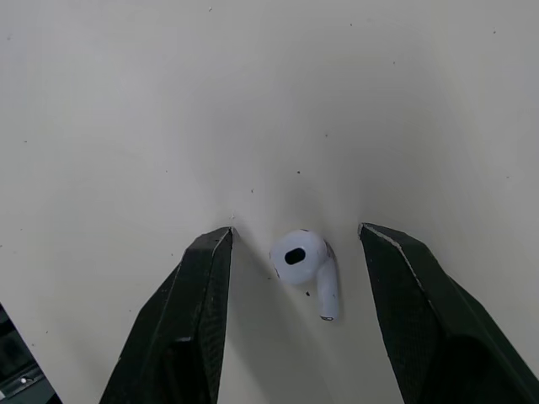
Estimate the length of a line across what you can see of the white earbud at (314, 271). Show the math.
Actual size ≈ 2.5 cm
Edge pixels: (281, 238), (338, 295)
Size in the image = sqrt((338 - 281)^2 + (295 - 238)^2) = 81 px
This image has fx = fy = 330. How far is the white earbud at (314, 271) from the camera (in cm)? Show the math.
Distance = focal length * actual size / size in the image = 330 * 2.5 / 81 = 10.2 cm
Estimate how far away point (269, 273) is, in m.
0.105
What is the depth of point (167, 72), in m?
0.099
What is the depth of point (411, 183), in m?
0.100
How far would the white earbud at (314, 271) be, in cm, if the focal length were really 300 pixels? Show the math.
Distance = focal length * actual size / size in the image = 300 * 2.5 / 81 = 9.3 cm
